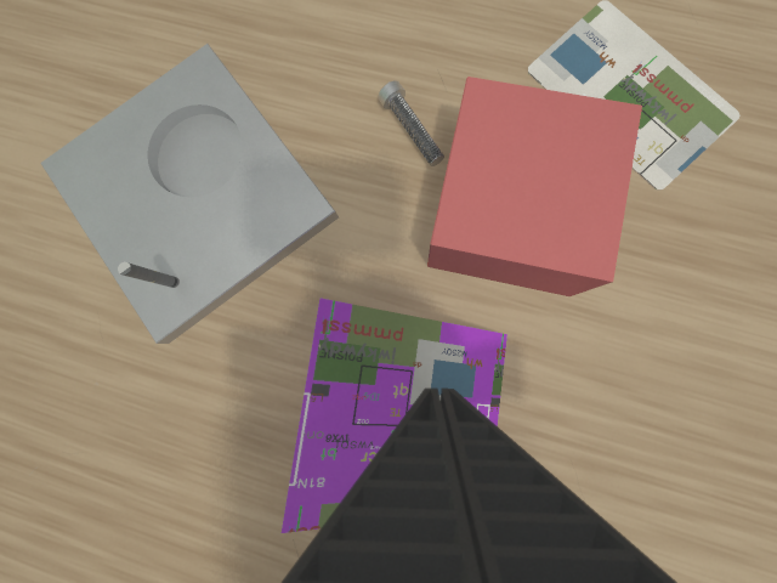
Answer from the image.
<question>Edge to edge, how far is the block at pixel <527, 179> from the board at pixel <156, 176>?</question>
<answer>4.6 centimetres.</answer>
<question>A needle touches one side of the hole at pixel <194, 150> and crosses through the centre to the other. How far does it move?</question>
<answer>4.6 centimetres.</answer>
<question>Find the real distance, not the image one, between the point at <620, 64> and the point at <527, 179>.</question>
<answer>10.2 centimetres.</answer>
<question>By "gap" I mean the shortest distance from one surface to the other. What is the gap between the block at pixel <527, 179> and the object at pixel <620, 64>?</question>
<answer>0.8 centimetres.</answer>
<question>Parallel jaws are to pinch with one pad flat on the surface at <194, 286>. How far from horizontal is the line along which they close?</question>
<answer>90 degrees.</answer>
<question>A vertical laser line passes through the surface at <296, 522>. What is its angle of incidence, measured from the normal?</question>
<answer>36 degrees.</answer>
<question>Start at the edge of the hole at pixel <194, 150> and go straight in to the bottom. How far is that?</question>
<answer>0.8 centimetres.</answer>
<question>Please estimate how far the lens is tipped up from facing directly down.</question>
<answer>8 degrees.</answer>
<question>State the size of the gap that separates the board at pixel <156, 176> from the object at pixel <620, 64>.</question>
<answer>11.6 centimetres.</answer>
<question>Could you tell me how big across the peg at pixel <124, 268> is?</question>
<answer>0.5 centimetres.</answer>
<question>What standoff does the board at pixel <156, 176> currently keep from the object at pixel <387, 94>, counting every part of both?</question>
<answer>4.8 centimetres.</answer>
